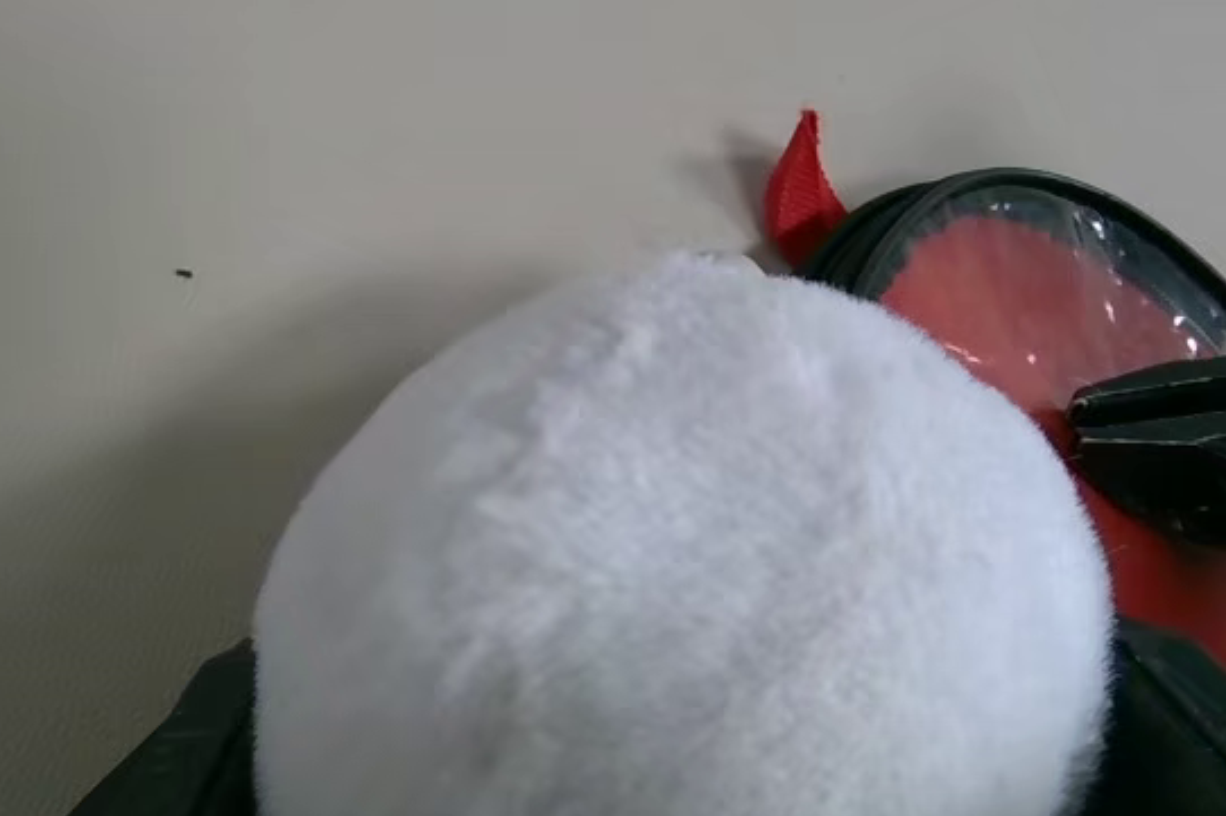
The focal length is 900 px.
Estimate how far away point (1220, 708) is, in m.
0.07
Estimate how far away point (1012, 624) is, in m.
0.07
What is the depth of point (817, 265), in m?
0.15
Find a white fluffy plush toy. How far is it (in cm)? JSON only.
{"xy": [681, 665], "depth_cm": 6.0}
